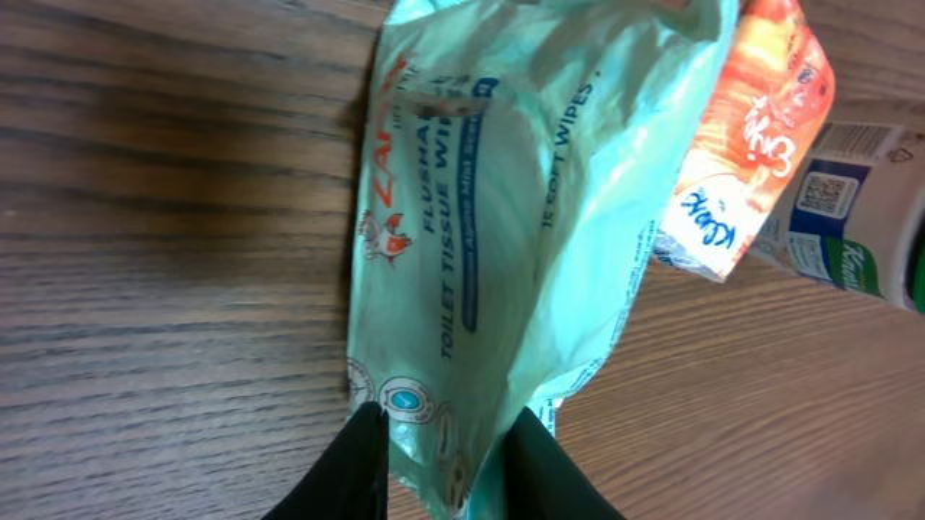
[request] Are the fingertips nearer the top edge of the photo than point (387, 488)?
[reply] Yes.
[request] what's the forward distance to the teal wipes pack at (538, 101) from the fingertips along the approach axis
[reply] Close to 1.3 cm.
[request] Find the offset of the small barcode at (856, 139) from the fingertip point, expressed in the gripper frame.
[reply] Should be 13.0 cm right, 4.3 cm up and 8.4 cm forward.
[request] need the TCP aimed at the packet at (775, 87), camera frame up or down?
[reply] Direction: up.
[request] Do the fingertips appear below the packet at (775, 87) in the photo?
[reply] Yes.
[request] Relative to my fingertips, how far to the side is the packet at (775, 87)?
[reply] My estimate is 9.2 cm right.
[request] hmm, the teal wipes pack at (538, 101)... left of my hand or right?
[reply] Should be right.
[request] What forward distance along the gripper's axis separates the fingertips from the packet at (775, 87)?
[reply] Around 7.3 cm forward.
